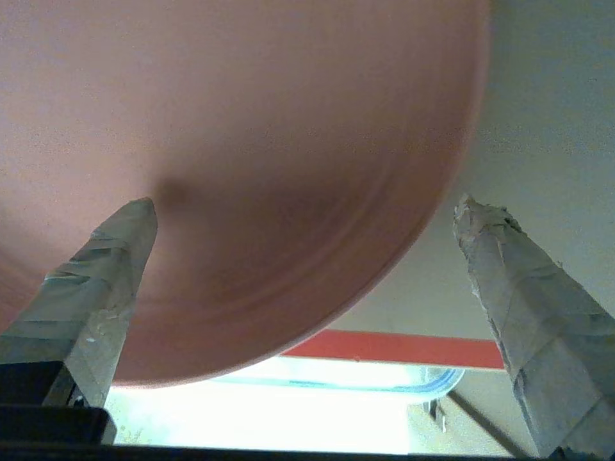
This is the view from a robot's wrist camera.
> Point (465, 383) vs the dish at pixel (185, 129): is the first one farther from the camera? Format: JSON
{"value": true}
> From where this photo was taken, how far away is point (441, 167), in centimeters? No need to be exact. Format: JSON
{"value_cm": 12}
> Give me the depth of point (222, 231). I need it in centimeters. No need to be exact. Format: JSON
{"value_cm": 14}
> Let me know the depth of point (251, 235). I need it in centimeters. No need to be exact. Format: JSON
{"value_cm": 14}
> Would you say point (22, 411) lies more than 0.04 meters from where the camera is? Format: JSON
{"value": true}
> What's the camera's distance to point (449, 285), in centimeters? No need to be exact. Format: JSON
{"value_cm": 14}
